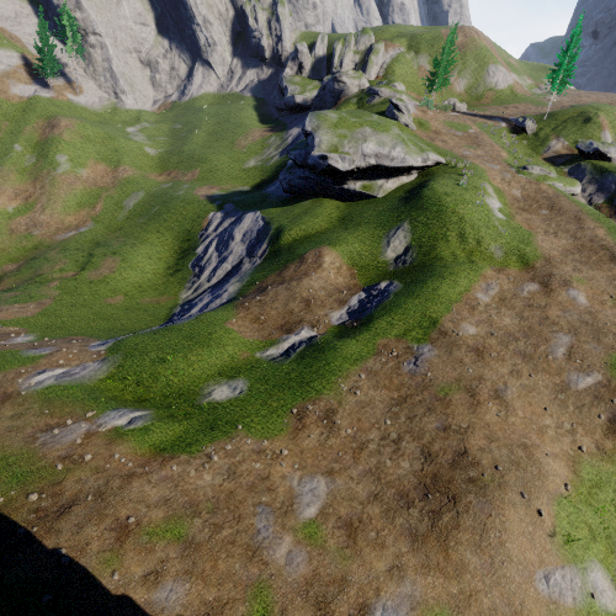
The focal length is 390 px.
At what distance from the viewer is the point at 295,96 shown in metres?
64.0

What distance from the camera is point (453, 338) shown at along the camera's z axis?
2266 centimetres

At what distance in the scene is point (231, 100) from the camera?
7395 centimetres

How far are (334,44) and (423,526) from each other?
72623 millimetres

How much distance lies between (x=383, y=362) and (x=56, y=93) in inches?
2896

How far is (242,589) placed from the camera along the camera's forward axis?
12.3 metres

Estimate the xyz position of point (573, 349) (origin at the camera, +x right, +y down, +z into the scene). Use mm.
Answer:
(14499, 2331, 22022)

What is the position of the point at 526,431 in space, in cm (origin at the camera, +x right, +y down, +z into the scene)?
(993, 569, 1798)

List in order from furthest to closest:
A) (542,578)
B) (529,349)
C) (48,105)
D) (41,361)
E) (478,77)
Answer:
(478,77)
(48,105)
(41,361)
(529,349)
(542,578)

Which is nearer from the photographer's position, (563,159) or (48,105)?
(563,159)

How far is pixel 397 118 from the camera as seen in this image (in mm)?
46797

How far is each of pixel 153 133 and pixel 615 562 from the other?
76937mm

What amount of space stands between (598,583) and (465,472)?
595 centimetres

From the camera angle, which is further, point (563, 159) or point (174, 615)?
point (563, 159)

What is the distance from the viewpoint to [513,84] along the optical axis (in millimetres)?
67613

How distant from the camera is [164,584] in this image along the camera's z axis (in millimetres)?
12068

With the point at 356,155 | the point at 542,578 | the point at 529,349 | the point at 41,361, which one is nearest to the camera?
the point at 542,578

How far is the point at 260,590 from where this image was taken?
1238cm

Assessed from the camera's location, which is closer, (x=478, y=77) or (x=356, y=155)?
(x=356, y=155)

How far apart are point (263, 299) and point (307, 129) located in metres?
18.7

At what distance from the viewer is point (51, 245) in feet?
152

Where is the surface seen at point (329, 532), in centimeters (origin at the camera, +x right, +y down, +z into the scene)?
(80, 856, 1446)

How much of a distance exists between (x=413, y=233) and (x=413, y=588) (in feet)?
80.8
